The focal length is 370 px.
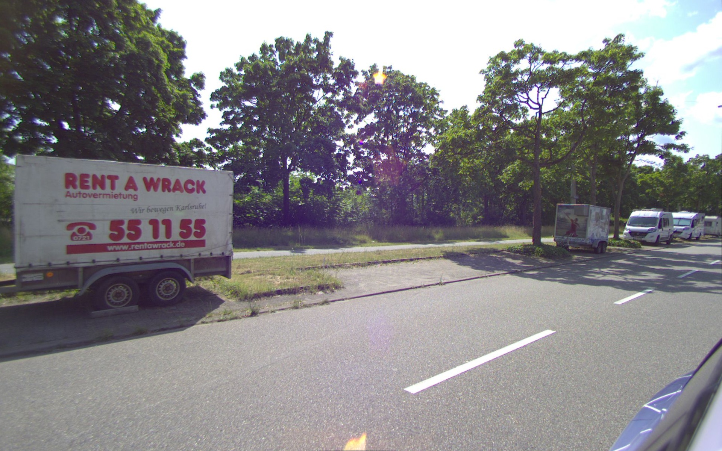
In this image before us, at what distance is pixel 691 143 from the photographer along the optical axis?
22895mm

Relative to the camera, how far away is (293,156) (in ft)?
81.3

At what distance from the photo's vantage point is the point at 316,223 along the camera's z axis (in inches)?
1098

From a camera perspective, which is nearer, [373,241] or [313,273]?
[313,273]

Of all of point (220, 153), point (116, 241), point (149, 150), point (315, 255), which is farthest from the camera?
point (220, 153)

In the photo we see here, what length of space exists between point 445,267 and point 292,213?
22.3 m

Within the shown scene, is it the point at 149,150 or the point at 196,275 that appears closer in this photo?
the point at 196,275

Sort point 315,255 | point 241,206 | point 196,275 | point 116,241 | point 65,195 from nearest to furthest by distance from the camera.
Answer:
point 65,195, point 116,241, point 196,275, point 315,255, point 241,206

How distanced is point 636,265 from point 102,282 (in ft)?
53.7

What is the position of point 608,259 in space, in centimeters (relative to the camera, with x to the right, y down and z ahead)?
(1090, 158, 1614)

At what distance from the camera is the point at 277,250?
1397 centimetres

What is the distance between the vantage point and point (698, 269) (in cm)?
1269

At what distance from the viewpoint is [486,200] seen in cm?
4425

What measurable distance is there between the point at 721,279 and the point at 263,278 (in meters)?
12.3

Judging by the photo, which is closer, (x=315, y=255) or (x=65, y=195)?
(x=65, y=195)

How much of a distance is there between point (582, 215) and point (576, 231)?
0.79m

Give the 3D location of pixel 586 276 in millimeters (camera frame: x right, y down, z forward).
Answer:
(6657, 1548, 10817)

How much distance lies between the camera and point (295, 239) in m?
17.4

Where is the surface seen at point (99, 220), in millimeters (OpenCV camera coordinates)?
(-3957, -8, 5761)

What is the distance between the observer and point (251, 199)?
87.0ft

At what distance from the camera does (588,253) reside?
18002 millimetres

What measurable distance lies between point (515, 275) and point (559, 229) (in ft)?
33.3

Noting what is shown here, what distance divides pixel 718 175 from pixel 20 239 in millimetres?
55108
